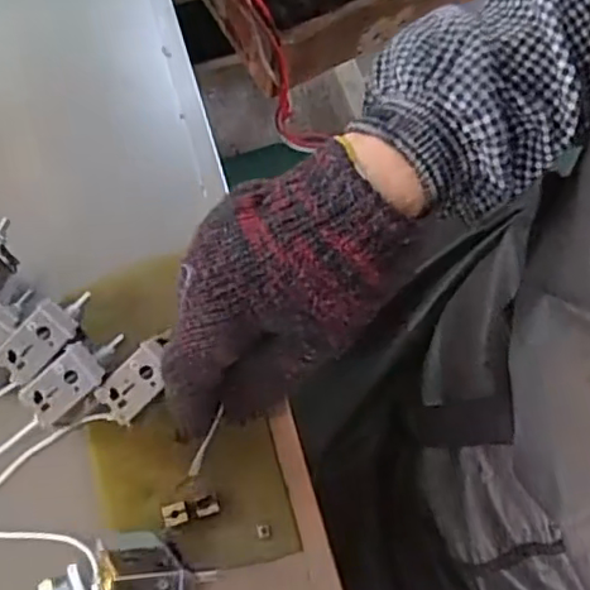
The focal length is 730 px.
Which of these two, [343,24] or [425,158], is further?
[343,24]

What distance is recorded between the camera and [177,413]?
0.344 metres

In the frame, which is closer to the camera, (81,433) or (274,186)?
(274,186)

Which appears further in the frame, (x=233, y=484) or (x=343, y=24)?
(x=343, y=24)

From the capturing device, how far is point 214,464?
39.4 centimetres

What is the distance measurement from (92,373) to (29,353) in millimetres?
34

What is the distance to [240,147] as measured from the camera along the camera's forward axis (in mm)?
1359

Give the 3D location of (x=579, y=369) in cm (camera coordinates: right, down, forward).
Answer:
(10.1, 2.6, 26.6)

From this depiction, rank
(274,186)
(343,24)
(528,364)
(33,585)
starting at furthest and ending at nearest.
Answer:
(343,24)
(33,585)
(274,186)
(528,364)

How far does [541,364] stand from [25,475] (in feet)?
0.889

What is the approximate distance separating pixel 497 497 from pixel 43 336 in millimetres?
250

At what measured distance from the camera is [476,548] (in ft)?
1.341

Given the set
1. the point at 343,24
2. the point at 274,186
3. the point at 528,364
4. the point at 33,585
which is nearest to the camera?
the point at 528,364

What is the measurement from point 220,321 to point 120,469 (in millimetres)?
142

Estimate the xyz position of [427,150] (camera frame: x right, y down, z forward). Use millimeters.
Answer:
(56, -61, 307)

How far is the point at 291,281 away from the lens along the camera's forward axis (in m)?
0.301

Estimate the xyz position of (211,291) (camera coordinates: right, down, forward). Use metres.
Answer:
(-0.035, -0.002, 0.299)

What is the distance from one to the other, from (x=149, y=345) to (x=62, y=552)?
119 millimetres

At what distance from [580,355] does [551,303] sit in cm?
3.0

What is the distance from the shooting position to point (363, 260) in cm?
30.4

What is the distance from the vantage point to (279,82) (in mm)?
695

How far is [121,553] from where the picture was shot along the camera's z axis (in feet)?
1.130

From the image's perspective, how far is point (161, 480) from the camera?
0.394 m
